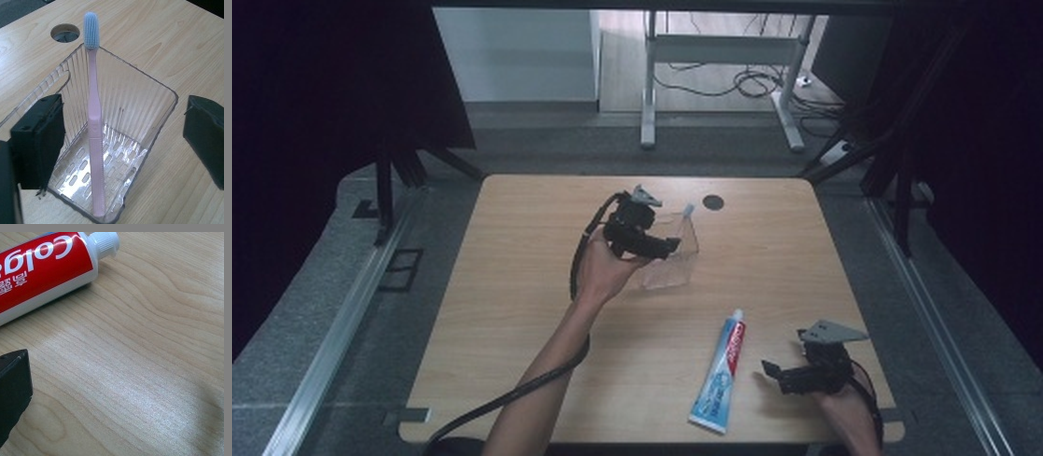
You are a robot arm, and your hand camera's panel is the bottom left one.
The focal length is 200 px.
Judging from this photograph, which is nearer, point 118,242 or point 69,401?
point 69,401

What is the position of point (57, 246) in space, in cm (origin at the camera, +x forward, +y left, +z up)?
(11.5, 3.1, 5.6)

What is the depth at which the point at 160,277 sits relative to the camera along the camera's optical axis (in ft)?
0.500

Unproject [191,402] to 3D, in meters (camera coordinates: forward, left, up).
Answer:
(0.107, -0.042, -0.031)

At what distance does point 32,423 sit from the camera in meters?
0.102

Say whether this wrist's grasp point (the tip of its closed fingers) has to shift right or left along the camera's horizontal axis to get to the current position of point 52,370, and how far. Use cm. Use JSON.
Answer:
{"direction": "left", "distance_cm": 4.2}

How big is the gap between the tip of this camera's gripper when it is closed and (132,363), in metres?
0.008

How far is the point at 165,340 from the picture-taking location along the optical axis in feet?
0.410

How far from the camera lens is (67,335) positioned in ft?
0.419

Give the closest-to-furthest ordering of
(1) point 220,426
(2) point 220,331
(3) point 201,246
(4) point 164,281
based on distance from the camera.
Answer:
(1) point 220,426
(2) point 220,331
(4) point 164,281
(3) point 201,246

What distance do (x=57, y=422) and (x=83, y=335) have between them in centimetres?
5.2

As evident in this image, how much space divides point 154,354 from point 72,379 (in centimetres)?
5.0

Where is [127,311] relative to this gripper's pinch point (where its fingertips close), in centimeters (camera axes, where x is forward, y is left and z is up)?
(2.4, -0.2, 2.8)

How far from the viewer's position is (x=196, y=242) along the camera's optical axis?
0.568ft

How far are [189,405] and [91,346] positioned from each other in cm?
6.4

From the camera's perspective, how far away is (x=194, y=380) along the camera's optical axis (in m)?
0.112

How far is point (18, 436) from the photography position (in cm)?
9.8

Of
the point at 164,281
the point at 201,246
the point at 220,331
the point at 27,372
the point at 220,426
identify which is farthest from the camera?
the point at 201,246

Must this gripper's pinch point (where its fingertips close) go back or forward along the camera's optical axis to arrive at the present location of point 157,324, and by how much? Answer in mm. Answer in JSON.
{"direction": "forward", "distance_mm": 19}

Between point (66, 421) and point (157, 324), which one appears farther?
point (157, 324)

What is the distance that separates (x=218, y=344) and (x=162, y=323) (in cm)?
3.6

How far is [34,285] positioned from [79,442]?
0.087 metres

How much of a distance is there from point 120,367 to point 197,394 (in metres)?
0.044

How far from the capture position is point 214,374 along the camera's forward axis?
11.4 centimetres

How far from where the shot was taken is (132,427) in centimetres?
10.1

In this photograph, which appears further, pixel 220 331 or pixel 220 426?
pixel 220 331

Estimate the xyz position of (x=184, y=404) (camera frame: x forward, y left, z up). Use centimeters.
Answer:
(10.6, -3.8, -3.2)
